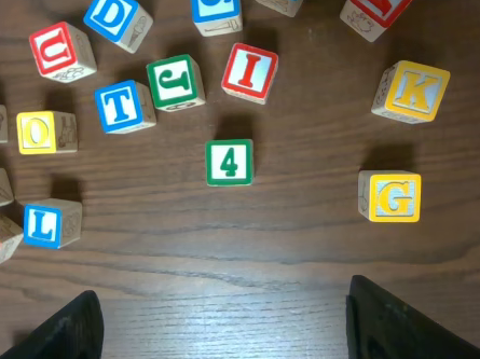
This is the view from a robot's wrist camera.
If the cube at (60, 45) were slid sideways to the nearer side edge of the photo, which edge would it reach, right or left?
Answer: Left.
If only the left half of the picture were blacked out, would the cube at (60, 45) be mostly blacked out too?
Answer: Yes.
